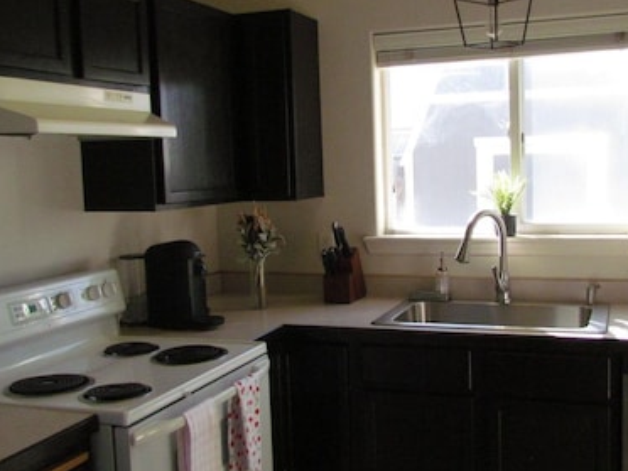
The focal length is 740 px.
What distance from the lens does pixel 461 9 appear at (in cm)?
297

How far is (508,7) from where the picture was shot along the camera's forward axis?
114 inches

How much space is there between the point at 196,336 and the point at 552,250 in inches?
56.0

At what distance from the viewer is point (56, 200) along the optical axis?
2621 millimetres

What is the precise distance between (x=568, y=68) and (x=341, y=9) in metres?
0.99

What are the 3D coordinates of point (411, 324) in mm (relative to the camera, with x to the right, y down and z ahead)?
(345, 316, 2590)

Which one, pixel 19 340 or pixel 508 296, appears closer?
pixel 19 340

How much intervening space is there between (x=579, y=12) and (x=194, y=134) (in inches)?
61.1

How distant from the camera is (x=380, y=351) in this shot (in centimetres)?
258

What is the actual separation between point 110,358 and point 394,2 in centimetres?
181

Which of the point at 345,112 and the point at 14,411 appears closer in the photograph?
the point at 14,411

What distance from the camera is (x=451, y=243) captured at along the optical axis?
3.06m

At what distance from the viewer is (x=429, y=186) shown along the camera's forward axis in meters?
3.20

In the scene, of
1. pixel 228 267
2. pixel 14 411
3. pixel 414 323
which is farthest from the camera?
pixel 228 267

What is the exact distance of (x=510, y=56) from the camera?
2935mm

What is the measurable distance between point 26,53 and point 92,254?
91cm

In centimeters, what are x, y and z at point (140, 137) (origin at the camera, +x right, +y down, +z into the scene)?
(-54, -31, 239)

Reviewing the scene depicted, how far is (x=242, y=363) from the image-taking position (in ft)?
7.56

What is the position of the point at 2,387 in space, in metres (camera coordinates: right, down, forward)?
(-0.85, 0.42, 2.12)

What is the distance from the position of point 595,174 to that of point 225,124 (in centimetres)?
150

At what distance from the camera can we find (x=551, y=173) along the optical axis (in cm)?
297

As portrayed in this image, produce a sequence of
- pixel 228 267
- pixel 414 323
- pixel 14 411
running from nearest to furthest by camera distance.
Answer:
pixel 14 411, pixel 414 323, pixel 228 267

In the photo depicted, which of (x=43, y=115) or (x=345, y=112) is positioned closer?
(x=43, y=115)
